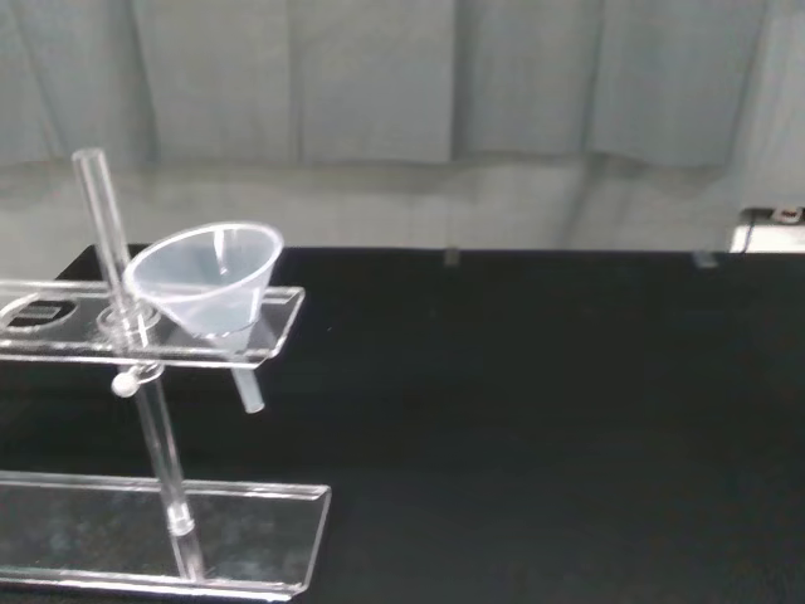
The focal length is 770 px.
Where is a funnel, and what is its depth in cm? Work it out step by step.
Pixel: (210, 281)
Opposite edges: (177, 323), (230, 223)
Apparent size = sqrt((230 - 177)**2 + (323 - 223)**2) = 113 px
True size ~ 6.9 cm
Distance = focal length * true size / apparent size = 770 * 6.9 / 113 = 47.0 cm
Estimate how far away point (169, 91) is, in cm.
124.5
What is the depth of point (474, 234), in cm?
134.3
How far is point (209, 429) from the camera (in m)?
0.66
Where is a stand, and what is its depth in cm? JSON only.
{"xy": [164, 530], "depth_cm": 55.4}
